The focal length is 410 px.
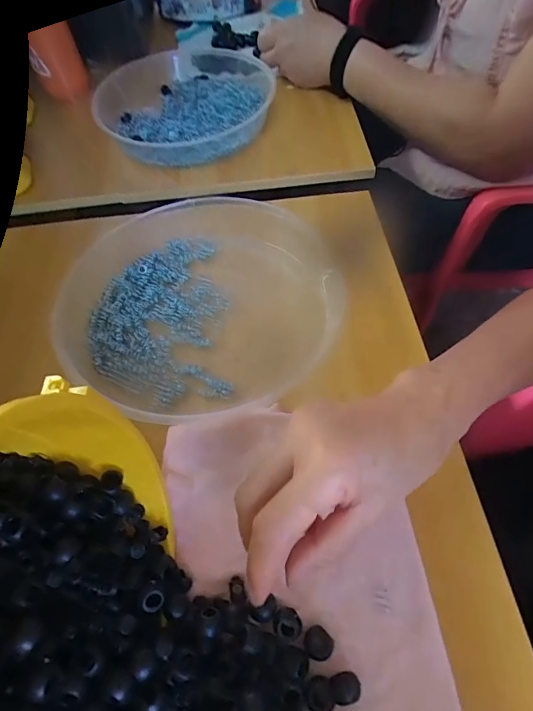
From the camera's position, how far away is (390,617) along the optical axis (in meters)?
0.228

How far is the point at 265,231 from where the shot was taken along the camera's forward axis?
1.317 feet

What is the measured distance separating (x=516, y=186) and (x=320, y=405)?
444mm

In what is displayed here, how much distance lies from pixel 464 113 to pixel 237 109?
10.39 inches

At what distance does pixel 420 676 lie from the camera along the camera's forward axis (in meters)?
0.215

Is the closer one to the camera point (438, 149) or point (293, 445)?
point (293, 445)

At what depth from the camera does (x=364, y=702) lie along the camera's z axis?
21.2cm

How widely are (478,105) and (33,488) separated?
52.9 centimetres

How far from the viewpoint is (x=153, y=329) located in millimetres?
347

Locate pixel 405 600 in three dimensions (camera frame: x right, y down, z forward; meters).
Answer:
(0.081, 0.142, 0.234)

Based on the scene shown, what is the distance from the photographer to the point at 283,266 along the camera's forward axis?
39.0cm

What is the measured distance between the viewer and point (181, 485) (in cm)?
26.8

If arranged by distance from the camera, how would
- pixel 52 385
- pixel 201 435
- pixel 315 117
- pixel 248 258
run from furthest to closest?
pixel 315 117 → pixel 248 258 → pixel 201 435 → pixel 52 385

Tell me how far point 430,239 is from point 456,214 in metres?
0.051

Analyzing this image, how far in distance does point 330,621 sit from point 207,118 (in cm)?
53.6

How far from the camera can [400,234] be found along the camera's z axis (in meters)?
0.598

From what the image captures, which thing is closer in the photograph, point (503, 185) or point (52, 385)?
point (52, 385)

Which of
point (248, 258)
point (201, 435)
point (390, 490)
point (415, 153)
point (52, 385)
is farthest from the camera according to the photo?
point (415, 153)

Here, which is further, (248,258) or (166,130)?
(166,130)

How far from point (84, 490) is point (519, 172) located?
55.2 cm

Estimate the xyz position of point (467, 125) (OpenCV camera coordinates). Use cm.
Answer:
(21.9, -25.0, 44.2)

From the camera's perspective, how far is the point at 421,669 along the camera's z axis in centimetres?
21.6

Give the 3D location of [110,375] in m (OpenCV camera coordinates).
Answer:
(-0.124, 0.016, 0.323)
